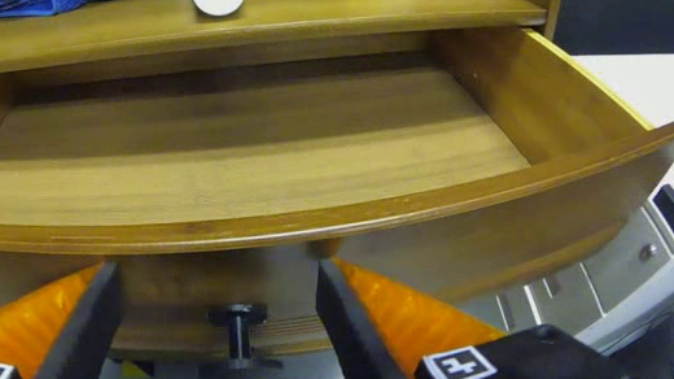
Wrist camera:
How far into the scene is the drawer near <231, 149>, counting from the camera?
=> The camera sees the drawer near <231, 149> at a depth of 378 millimetres.
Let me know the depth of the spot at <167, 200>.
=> The scene depth at the spot at <167, 200> is 326 millimetres.
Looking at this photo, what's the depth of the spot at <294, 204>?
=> Along the camera's viewing axis, the spot at <294, 204> is 335 millimetres out.
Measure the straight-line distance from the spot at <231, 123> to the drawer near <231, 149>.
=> Going straight from the spot at <231, 123> to the drawer near <231, 149> covers 43 millimetres.
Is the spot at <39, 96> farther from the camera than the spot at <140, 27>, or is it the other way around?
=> In terms of distance to the camera, between the spot at <39, 96> and the spot at <140, 27> the larger belongs to the spot at <39, 96>.
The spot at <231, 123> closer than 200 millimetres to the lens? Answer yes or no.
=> no
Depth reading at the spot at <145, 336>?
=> The distance between the lens and the spot at <145, 336> is 196 millimetres.
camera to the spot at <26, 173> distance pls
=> The estimated depth of the spot at <26, 173> from the camera is 325 millimetres.
